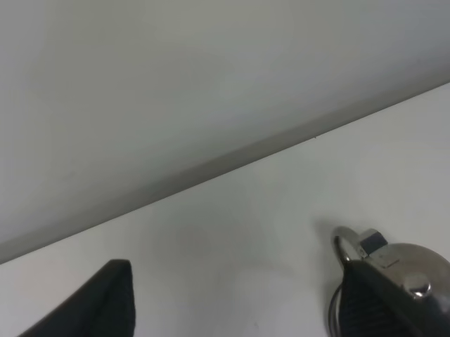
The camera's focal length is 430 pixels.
Prompt: How far ahead along the tool axis is the teapot @ column 402, row 269 from the TCP?
A: 142 mm
B: 204 mm
Response: A

Prompt: The teapot @ column 402, row 269 — left of the gripper or not?
A: Yes
B: No
Response: B

